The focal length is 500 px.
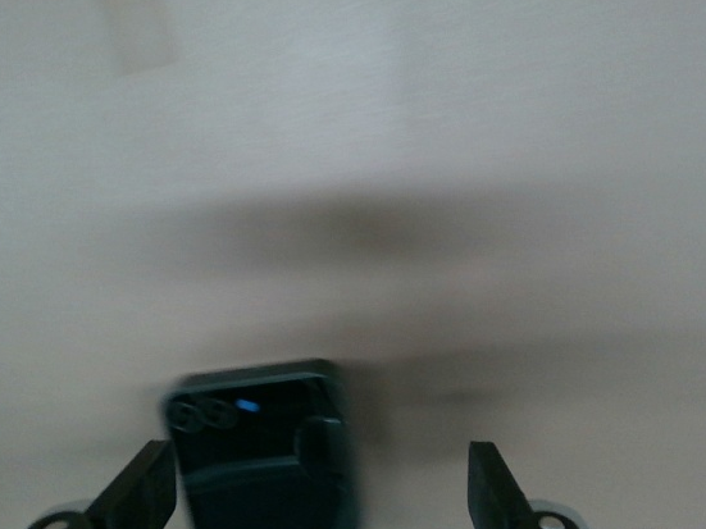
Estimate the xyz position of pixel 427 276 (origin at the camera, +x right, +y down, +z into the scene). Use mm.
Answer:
(29, 5, 194)

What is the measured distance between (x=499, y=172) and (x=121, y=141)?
5.56 inches

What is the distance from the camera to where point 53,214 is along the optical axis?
19.1 cm

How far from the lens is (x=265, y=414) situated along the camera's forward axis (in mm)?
183

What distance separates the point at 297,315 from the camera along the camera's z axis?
198 millimetres

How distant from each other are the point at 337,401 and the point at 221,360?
53mm

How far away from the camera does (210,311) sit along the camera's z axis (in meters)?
0.20

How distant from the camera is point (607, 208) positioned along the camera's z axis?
18.6cm

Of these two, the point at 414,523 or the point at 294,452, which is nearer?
the point at 294,452

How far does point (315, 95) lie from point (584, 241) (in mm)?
115

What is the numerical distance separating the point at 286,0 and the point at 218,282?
10.6 centimetres

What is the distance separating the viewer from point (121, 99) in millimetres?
181

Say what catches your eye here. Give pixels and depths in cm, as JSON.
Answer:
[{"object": "squarish black folded phone", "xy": [265, 464], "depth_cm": 18.7}]

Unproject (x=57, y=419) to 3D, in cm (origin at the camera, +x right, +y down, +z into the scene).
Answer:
(-12.7, 6.7, 21.1)

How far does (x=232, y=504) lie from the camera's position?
19.0 cm

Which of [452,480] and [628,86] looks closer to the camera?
[628,86]

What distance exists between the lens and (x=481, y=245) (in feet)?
0.62
